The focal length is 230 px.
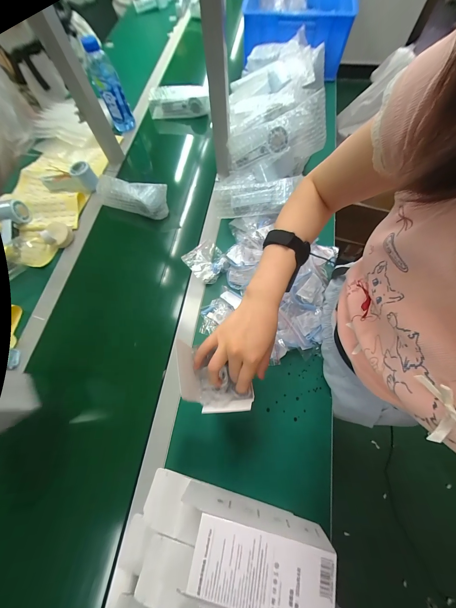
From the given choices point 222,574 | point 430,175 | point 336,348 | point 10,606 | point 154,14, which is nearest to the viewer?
point 430,175

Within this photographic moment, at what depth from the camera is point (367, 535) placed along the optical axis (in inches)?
38.62

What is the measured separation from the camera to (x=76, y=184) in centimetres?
64.6

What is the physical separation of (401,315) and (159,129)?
94.9 centimetres

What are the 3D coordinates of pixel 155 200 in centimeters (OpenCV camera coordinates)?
(-18.3, -26.3, 58.9)

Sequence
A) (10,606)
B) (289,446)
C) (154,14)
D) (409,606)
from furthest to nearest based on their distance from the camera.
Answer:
(154,14)
(409,606)
(10,606)
(289,446)

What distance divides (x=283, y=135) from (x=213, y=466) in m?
0.696

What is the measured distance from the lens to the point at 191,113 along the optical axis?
77.1cm

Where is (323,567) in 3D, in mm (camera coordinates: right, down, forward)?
(109, 300, 265)

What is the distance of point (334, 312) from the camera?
398 mm

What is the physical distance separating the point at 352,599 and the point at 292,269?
53.47 inches

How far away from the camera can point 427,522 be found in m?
0.973

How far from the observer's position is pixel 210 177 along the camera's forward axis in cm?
117.1

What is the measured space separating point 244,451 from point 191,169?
1.118 m

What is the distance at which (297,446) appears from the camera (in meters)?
0.436

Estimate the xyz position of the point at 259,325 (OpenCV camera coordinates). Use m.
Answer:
(0.039, 0.028, 0.293)

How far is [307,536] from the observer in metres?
0.290

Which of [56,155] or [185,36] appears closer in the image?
[56,155]

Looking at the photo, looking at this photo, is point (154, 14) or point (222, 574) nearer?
point (222, 574)

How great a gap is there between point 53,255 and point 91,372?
19.44 inches

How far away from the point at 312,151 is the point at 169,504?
2.522 ft

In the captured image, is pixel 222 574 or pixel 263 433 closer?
pixel 222 574

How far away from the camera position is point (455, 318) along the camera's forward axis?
0.152m
